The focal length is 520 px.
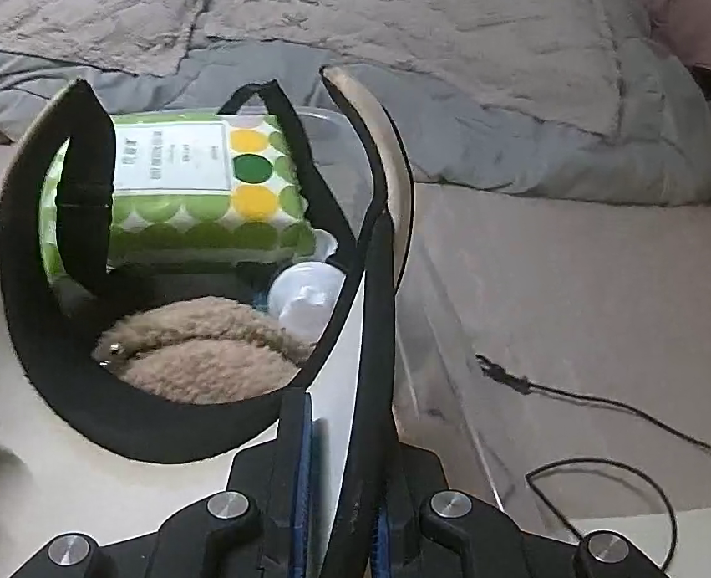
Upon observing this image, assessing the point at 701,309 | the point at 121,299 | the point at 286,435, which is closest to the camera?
the point at 286,435

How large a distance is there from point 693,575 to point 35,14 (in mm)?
959

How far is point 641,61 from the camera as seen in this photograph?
0.71 meters

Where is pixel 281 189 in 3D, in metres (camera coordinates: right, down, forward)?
(-0.041, -0.055, 0.282)

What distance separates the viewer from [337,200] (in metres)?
0.30

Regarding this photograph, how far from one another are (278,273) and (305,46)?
496 mm

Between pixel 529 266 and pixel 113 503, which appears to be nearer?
pixel 113 503

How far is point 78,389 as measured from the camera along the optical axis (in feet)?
0.53

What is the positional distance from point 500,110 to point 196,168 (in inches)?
22.20

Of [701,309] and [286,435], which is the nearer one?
[286,435]

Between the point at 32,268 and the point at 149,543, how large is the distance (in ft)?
0.48

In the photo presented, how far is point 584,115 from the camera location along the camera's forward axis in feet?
2.27

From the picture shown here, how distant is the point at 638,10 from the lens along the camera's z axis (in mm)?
853

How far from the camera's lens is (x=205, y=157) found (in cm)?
27.9

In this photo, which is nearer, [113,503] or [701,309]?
[113,503]

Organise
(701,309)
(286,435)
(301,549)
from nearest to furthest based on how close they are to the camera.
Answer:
(301,549) → (286,435) → (701,309)

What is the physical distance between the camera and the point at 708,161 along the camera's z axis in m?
0.71

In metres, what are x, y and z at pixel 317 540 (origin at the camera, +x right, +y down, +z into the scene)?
(-0.006, 0.045, 0.084)

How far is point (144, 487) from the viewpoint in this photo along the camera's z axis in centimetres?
13.6

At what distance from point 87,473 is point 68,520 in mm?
17

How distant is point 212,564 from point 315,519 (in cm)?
2.7

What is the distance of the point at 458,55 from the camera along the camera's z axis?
0.69 metres

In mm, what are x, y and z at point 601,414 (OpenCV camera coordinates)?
(232, 119, 439)
